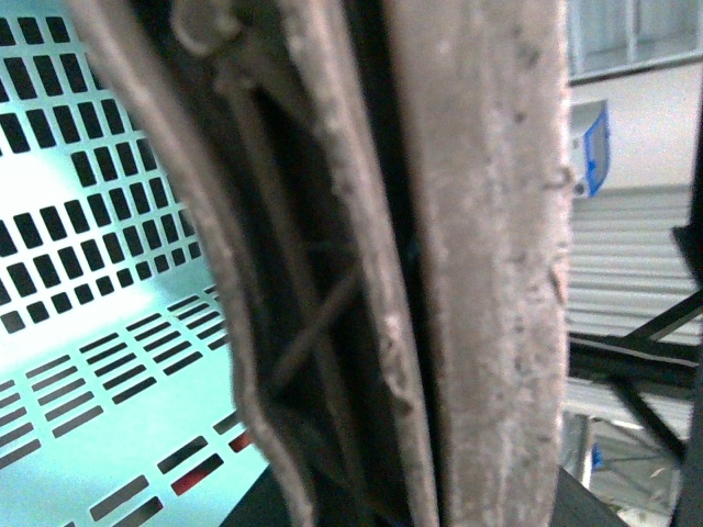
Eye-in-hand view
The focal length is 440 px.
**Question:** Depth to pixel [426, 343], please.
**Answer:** 54 mm

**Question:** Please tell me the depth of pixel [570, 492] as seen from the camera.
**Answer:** 60 mm

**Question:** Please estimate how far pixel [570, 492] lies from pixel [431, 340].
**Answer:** 31 mm

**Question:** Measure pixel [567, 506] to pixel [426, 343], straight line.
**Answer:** 30 mm

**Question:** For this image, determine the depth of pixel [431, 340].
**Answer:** 53 mm

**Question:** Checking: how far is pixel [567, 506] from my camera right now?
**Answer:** 58 mm

